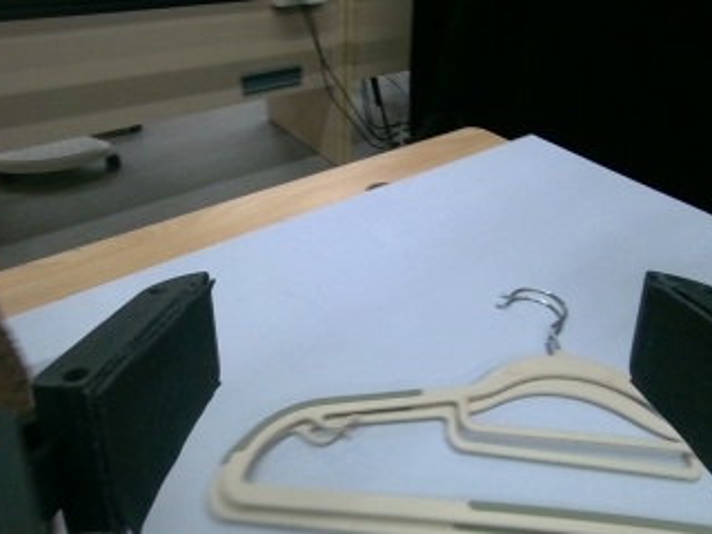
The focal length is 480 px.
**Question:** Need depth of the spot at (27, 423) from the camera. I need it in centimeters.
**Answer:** ~6.2 centimeters.

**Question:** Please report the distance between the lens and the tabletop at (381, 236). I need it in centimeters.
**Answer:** ~46.7 centimeters.

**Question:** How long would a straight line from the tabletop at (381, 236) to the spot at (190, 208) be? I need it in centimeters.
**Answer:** ~131.0 centimeters.

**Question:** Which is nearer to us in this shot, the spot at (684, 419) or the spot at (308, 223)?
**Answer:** The spot at (684, 419).

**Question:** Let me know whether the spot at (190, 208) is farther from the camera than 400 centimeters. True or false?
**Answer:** False.

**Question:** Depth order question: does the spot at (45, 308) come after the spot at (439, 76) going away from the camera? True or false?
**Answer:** False.

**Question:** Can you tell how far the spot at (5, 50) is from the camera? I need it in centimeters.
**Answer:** ~112.5 centimeters.

